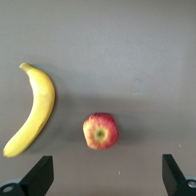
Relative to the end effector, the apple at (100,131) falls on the left.
